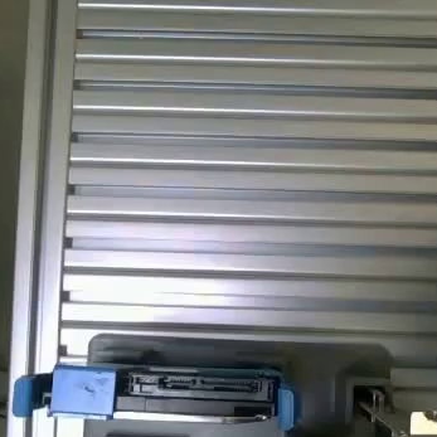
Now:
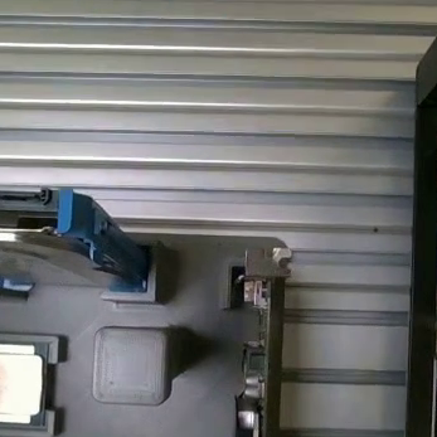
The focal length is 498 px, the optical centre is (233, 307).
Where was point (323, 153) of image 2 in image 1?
[421, 264]
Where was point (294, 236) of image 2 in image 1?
[394, 342]
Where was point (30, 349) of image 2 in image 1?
out of view
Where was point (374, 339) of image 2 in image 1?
out of view
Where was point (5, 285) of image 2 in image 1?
hidden
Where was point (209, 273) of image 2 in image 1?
[319, 379]
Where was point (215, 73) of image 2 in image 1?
[321, 189]
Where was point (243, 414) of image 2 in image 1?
out of view
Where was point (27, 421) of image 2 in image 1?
out of view
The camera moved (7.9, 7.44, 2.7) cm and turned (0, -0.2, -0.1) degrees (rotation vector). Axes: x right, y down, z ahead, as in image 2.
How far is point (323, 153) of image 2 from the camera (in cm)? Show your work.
Same point in image 1: (421, 264)
Lens distortion: small
Corrected for the turn = (421, 264) rotated by (0, 0.2, 0.1) degrees = (423, 264)
Shift in y = 264 - 153 = 111 px
Pixels from centre = 264 - 307 = -43 px
Depth = (focal length * move down - pixels from centre * move ahead) / shift = (498 * 7.44 - (-43) * 2.7) / 111 = (3705.12 - (-116.1)) / 111 = 3821.22 / 111 = 34.4 cm
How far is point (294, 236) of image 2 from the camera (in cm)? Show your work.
Same point in image 1: (394, 342)
Lens distortion: small
Corrected for the turn = (394, 342) rotated by (0, 0.2, 0.1) degrees = (396, 342)
Shift in y = 342 - 236 = 106 px
Pixels from centre = 342 - 307 = 35 px
Depth = (focal length * move down - pixels from centre * move ahead) / shift = (498 * 7.44 - 35 * 2.7) / 106 = (3705.12 - 94.5) / 106 = 3610.62 / 106 = 34.1 cm
